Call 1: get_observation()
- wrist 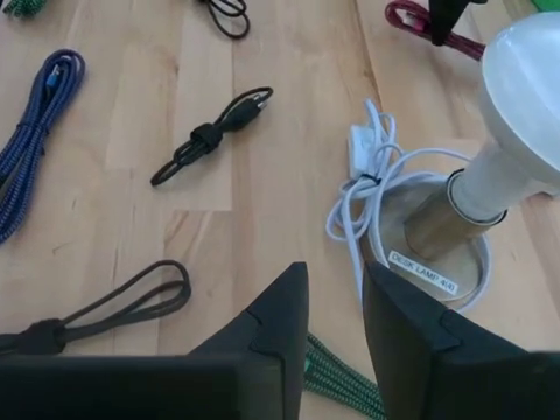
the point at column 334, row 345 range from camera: 24.8cm.
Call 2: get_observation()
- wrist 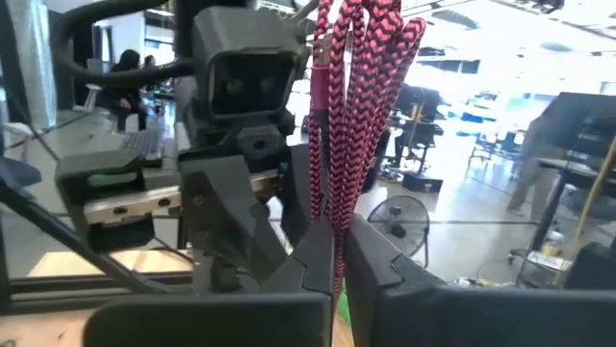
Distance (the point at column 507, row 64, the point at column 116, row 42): 578.0cm.
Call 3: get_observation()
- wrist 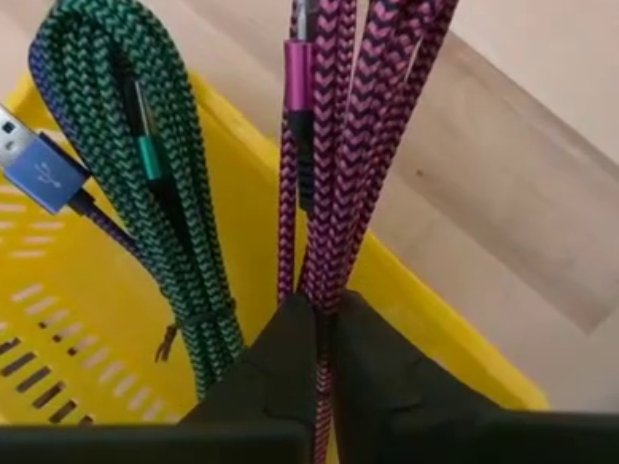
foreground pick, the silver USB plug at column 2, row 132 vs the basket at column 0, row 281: The silver USB plug.
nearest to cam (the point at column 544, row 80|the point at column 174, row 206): The point at column 174, row 206.
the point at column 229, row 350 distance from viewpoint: 12.9cm.
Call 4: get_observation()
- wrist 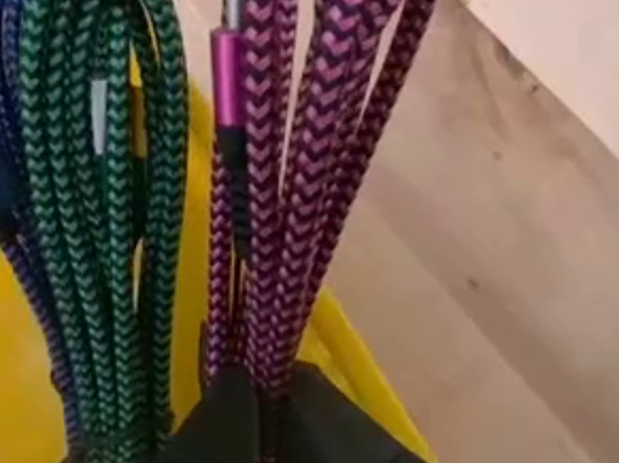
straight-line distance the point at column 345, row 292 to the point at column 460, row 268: 2.7cm.
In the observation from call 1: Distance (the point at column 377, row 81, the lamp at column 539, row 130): 25.5cm.
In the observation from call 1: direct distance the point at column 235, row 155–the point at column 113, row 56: 14.2cm.
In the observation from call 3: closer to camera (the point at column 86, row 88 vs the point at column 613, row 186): The point at column 86, row 88.
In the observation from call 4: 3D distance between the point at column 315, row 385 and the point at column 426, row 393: 7.3cm.
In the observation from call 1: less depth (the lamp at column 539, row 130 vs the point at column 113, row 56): The lamp at column 539, row 130.
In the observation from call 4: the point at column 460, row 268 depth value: 16.6cm.
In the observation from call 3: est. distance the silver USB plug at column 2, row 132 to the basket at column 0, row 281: 6.6cm.
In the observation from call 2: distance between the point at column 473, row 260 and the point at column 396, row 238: 90.8cm.
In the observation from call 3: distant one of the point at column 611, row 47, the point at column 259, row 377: The point at column 611, row 47.
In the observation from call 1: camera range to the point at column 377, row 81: 36.7cm.
